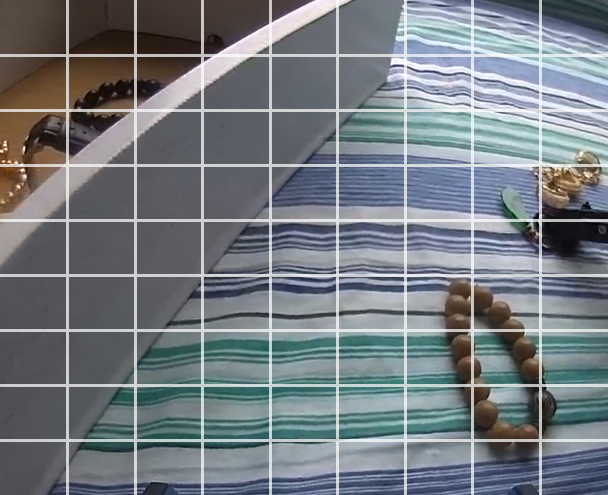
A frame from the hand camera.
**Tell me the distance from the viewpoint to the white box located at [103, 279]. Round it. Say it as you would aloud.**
seventeen centimetres

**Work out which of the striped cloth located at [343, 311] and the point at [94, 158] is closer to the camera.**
the point at [94, 158]

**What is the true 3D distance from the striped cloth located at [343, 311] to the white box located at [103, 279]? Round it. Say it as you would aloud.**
eleven centimetres

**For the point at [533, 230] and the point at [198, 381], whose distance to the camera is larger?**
the point at [533, 230]

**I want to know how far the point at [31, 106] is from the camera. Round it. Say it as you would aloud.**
thirty-six centimetres

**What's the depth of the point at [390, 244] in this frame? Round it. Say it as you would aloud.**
twenty-six centimetres

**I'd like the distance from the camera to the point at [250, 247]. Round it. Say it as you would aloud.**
twenty-six centimetres

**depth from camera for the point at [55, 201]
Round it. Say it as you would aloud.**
thirteen centimetres

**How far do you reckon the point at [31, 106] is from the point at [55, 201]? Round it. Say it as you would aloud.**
twenty-nine centimetres

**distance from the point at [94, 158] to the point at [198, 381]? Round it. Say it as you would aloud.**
ten centimetres

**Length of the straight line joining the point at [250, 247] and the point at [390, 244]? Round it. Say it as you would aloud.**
seven centimetres

